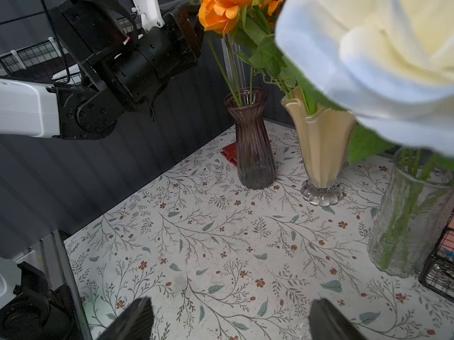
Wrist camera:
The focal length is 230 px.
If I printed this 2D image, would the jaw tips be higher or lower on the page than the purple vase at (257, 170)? lower
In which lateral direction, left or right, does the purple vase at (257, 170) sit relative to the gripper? right
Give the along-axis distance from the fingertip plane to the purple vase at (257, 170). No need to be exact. 42 cm
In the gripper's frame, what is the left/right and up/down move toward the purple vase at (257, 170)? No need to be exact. right: 5 cm, then down: 13 cm
